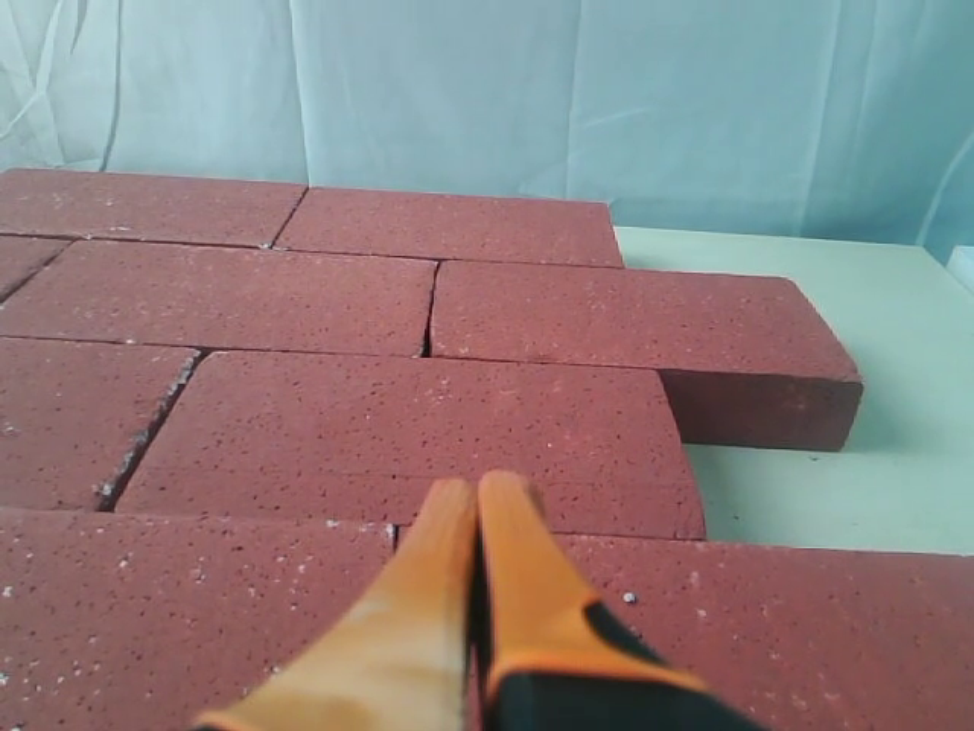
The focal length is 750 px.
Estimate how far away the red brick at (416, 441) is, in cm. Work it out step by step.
Actual span ≈ 23.6 cm
Edge pixels: (162, 430), (682, 454)
Apparent span = √((682 - 162)² + (454 - 430)²) = 521 px
Depth = focal length × actual span / apparent span = 750 × 23.6 / 521 = 34.0 cm
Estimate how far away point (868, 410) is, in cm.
47.3
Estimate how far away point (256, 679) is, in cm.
23.8
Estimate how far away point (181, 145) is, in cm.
72.0
